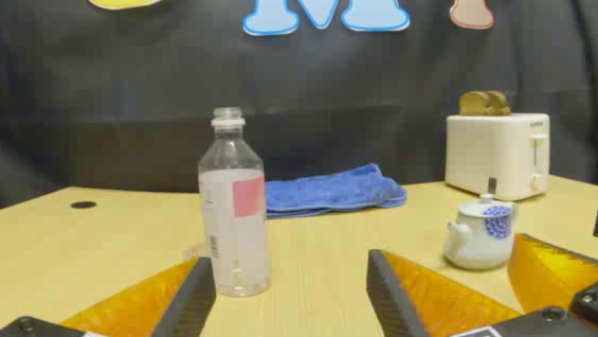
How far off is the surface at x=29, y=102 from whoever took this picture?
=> 672 millimeters
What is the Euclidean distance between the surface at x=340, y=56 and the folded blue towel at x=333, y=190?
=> 323 millimeters
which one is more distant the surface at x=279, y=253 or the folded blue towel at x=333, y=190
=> The folded blue towel at x=333, y=190
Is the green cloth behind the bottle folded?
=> The cloth is blue, not green, and it is folded.
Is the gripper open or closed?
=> It's open.
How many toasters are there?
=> There is one toaster.
